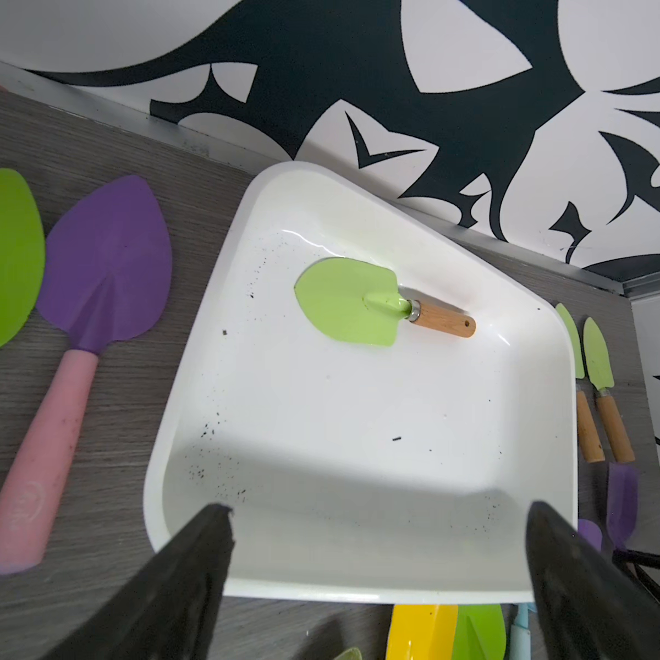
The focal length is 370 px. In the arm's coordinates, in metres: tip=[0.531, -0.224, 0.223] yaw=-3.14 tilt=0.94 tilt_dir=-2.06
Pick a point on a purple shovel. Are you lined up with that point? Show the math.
Purple shovel: at (108, 273)
Spot straight below the gripper: (218, 480)
Offset right in the picture ~ -0.083 m
Offset up in the picture ~ 0.118 m
Picture right, in the arm's axes = (cos(yaw), sin(yaw)) = (cos(-3.14), sin(-3.14)) = (-1.000, -0.002)
Picture up, in the arm's axes = (-sin(yaw), cos(yaw)) = (0.002, -1.000)
Move = offset right * picture right + offset up * picture up = -0.083 * (-1.000, -0.002) + 0.118 * (0.002, -1.000) = (0.083, -0.118) m
New position = tip + move = (0.531, -0.224) + (0.083, -0.118) = (0.614, -0.342) m
Distance to move = sqrt(0.083**2 + (-0.118)**2) = 0.144 m
Lined up (within 0.02 m)? 0.144 >= 0.02, so no
